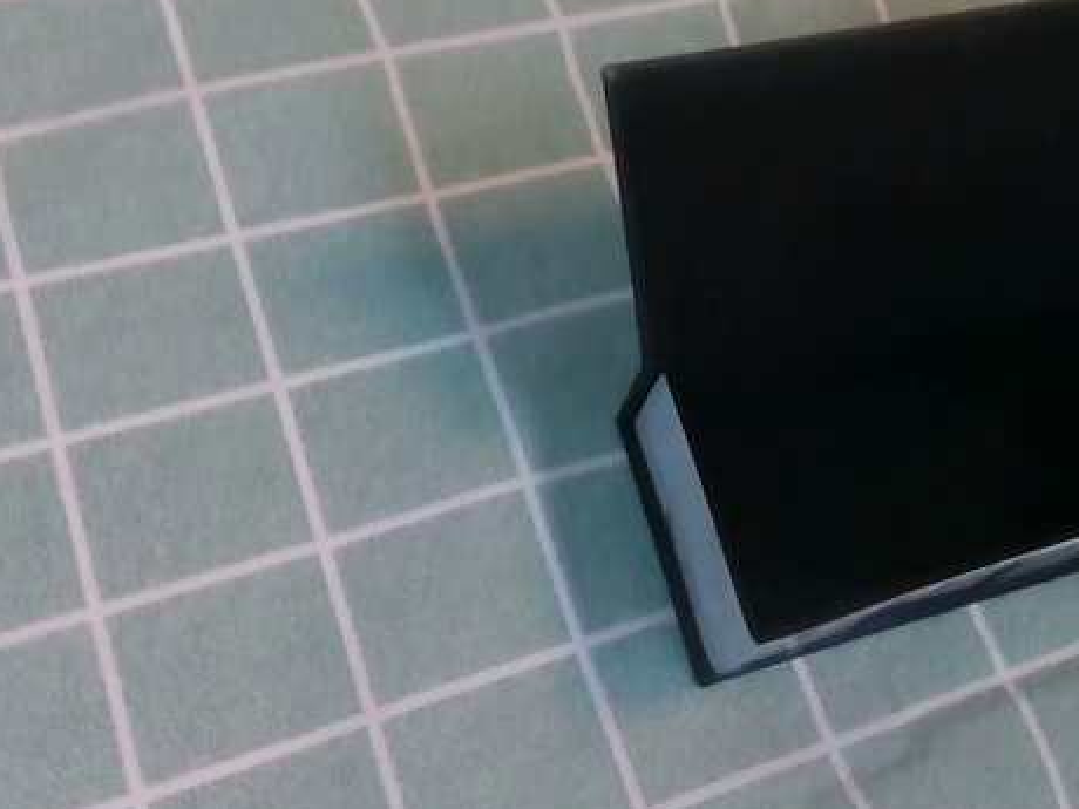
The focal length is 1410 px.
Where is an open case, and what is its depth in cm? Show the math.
Pixel: (960, 282)
Edge pixels: (885, 27), (1023, 587)
Span in pixels = √((1023 - 885)² + (587 - 27)²) = 577 px
Real span ≈ 13.6 cm
Depth = focal length × real span / span in pixels = 1410 × 13.6 / 577 = 33.2 cm
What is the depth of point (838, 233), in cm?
31.7
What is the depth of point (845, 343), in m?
0.322
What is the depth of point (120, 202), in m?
0.353
